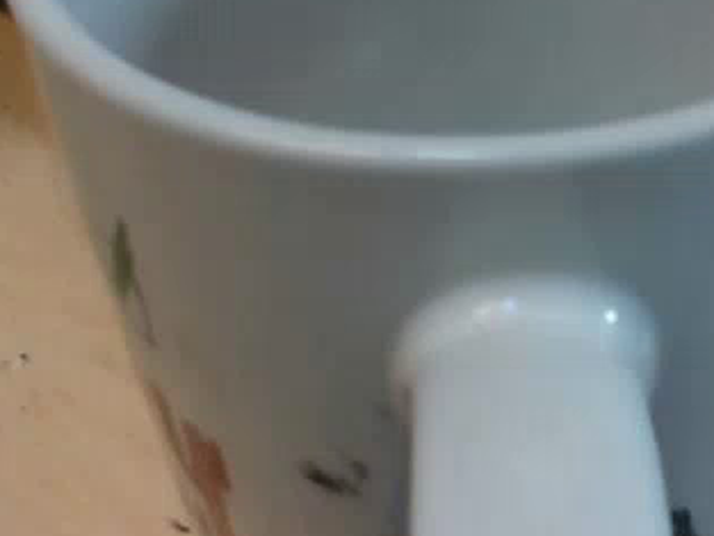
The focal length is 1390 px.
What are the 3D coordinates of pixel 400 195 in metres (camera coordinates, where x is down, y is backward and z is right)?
(-0.005, -0.098, 0.003)

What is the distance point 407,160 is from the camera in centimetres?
9.7

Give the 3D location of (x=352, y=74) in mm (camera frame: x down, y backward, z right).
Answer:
(-23, -168, 0)

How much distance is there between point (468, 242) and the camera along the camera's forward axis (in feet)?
0.329

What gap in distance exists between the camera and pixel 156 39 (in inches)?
5.74

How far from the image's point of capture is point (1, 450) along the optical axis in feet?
0.959

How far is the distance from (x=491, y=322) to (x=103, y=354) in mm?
215

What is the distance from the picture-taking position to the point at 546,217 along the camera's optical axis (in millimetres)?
100

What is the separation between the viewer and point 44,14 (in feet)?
0.388

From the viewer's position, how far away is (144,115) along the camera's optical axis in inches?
4.11

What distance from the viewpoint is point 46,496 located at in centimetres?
28.5

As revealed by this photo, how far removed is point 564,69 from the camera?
0.169 m

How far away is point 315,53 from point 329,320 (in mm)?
65

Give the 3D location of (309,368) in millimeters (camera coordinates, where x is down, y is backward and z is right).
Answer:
(8, -111, -4)
